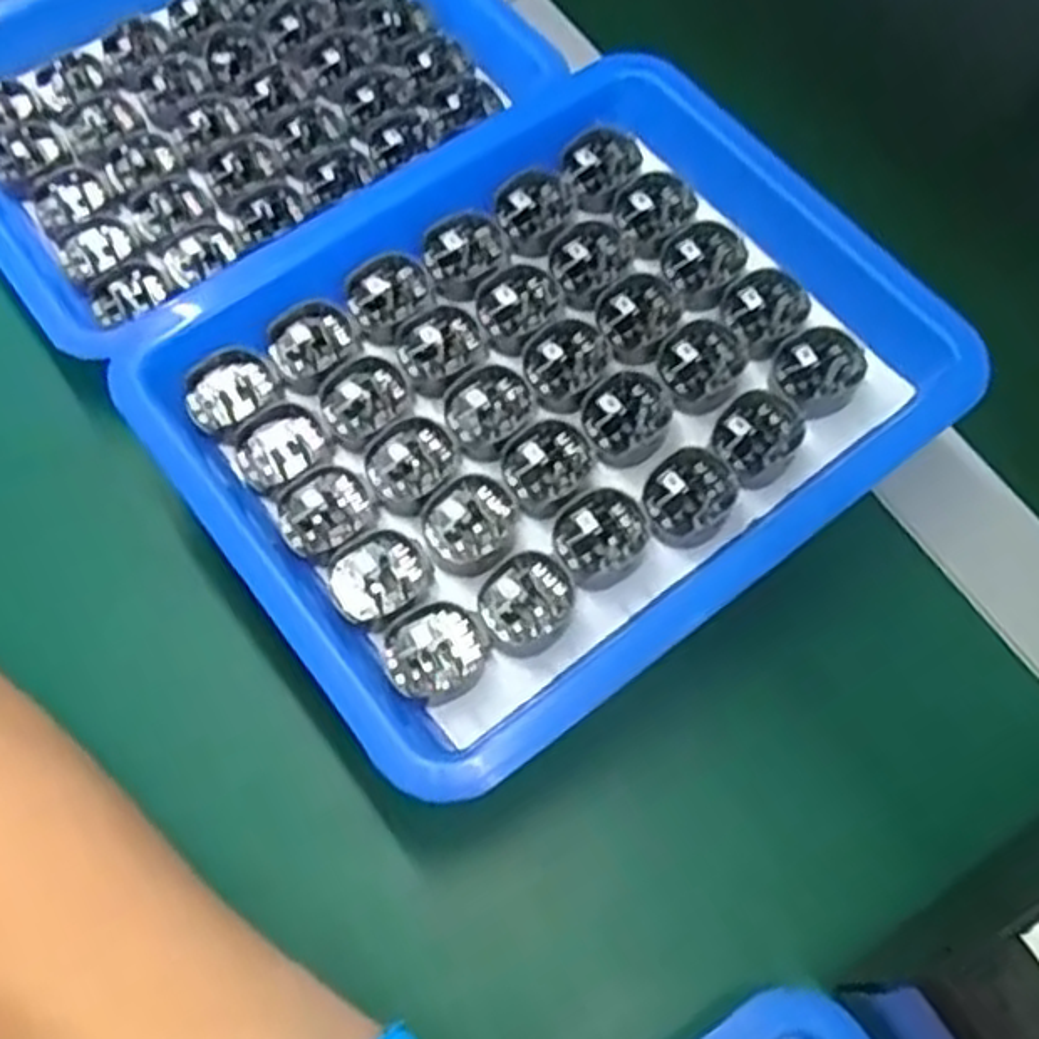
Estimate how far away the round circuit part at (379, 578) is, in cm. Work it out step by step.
Opposite edges: (335, 606), (422, 549)
Real size ~ 2.9 cm
Size in pixels = sqrt((422 - 335)**2 + (606 - 549)**2) = 104 px
Focal length ~ 1050 px
Distance = focal length * real size / size in pixels = 1050 * 2.9 / 104 = 29.3 cm
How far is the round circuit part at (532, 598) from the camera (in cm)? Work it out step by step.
Opposite edges: (525, 551), (525, 657)
Real size ~ 3.0 cm
Size in pixels = 657 - 551 = 106 px
Distance = focal length * real size / size in pixels = 1050 * 3.0 / 106 = 29.7 cm
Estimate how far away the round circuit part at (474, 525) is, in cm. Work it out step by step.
Opposite edges: (468, 474), (468, 576)
Real size ~ 3.0 cm
Size in pixels = 576 - 474 = 102 px
Distance = focal length * real size / size in pixels = 1050 * 3.0 / 102 = 30.9 cm
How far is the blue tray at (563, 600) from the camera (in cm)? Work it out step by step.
Opposite edges: (281, 635), (857, 226)
Real size ~ 21.4 cm
Size in pixels = sqrt((857 - 281)**2 + (635 - 226)**2) = 706 px
Distance = focal length * real size / size in pixels = 1050 * 21.4 / 706 = 31.8 cm
